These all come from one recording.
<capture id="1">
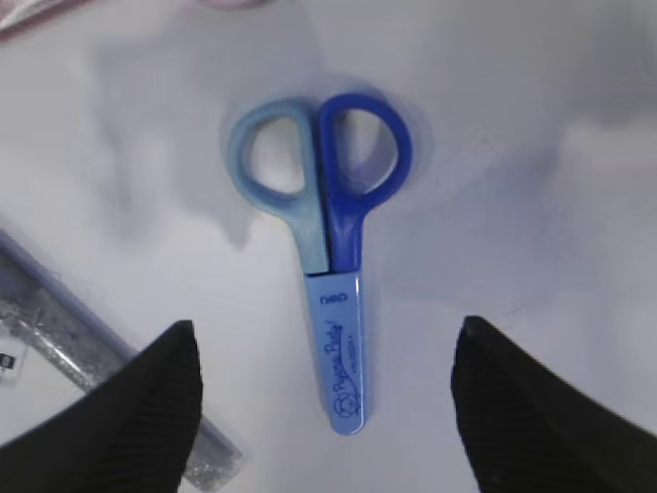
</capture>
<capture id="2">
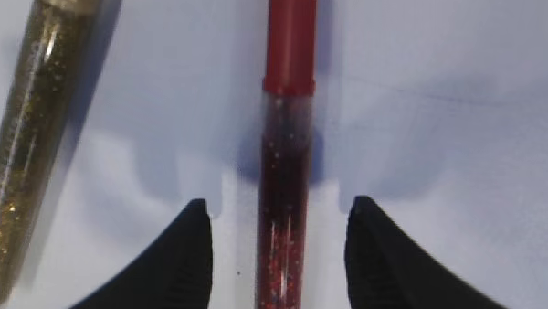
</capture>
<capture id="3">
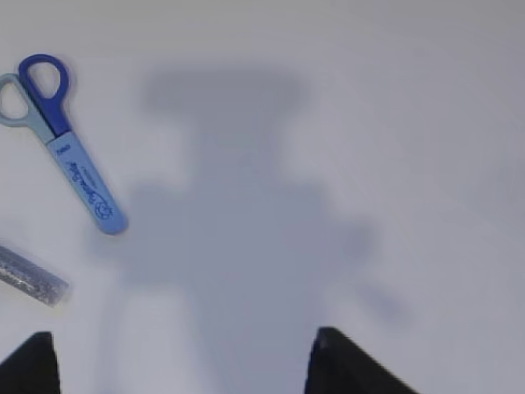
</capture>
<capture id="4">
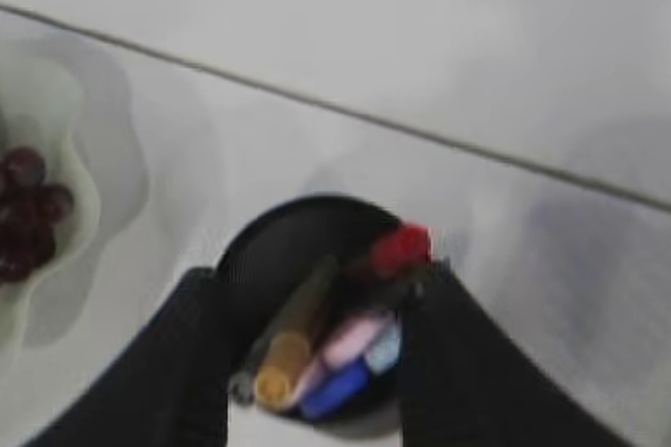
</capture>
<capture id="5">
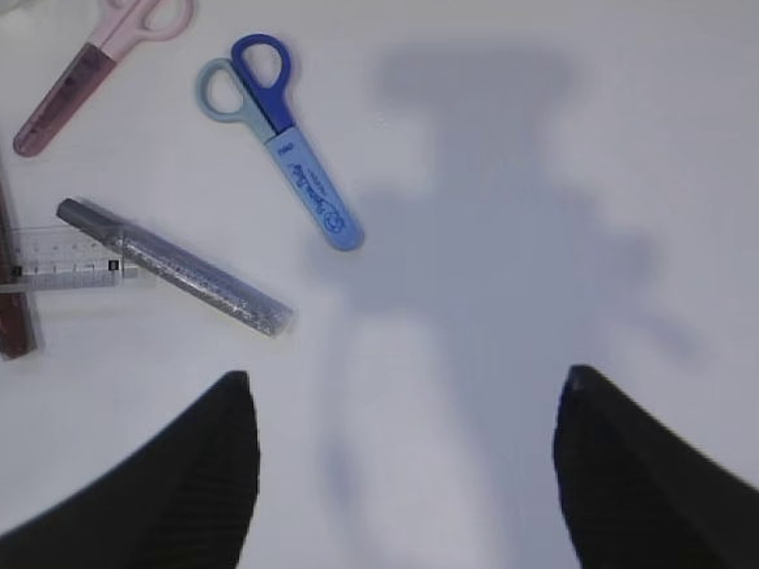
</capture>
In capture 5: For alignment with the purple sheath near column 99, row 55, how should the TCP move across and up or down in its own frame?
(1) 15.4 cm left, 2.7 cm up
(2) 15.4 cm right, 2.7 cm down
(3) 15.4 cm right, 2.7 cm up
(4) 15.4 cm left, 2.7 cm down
1
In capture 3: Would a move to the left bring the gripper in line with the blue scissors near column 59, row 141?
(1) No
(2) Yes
2
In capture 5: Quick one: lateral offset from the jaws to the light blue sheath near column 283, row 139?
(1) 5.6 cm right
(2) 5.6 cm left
2
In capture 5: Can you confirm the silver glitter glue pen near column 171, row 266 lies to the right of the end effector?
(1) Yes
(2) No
2
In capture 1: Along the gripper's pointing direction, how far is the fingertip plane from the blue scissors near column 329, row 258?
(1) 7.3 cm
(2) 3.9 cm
2
